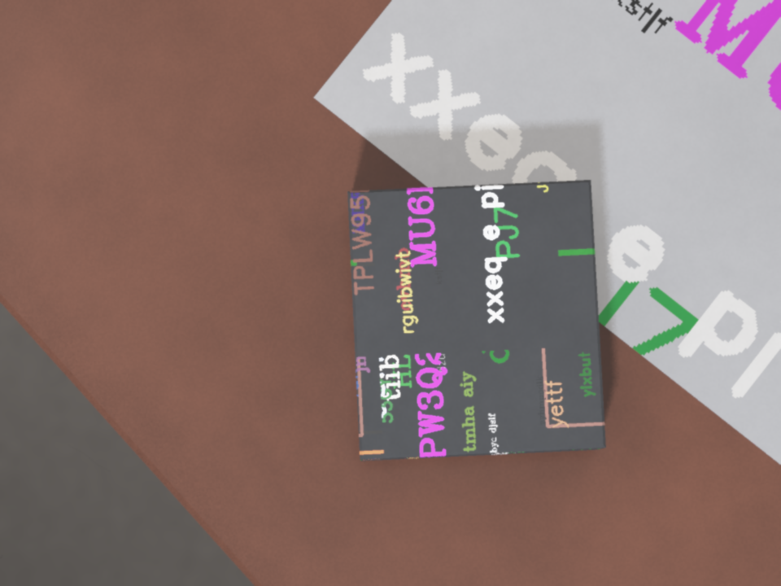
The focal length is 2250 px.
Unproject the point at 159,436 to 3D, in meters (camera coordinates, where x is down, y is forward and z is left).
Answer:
(0.045, 0.697, 0.072)

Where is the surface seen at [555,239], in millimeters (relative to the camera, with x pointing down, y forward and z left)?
(-16, 673, -49)

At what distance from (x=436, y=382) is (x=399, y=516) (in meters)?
0.05

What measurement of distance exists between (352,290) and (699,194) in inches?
4.60

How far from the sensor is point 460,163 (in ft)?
2.31

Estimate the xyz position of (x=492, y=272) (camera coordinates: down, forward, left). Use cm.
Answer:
(-0.6, 67.2, -3.1)

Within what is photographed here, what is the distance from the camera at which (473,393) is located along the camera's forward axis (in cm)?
66.8

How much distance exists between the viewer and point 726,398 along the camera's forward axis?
2.291ft

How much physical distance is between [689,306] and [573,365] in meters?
0.05

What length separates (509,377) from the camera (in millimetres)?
669

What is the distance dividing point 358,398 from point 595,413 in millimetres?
71

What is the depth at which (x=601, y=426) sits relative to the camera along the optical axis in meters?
0.67

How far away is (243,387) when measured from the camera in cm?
69.9

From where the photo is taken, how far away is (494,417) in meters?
0.67

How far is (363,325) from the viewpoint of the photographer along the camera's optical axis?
67.0 cm

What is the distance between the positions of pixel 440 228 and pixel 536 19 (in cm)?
8.2

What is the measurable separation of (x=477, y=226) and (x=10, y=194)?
0.15 m

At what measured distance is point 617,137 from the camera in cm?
70.6
